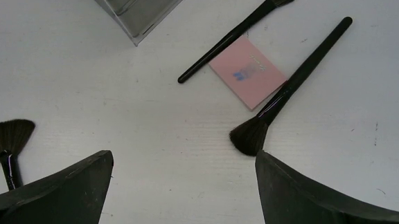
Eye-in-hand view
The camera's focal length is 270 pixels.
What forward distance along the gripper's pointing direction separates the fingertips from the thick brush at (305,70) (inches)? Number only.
6.0

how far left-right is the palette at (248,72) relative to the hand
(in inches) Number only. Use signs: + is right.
2.5

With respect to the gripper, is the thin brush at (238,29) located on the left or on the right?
right

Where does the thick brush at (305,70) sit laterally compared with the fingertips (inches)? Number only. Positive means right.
4.9

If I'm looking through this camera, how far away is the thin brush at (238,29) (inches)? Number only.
12.4

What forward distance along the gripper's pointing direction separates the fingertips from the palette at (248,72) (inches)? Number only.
6.1

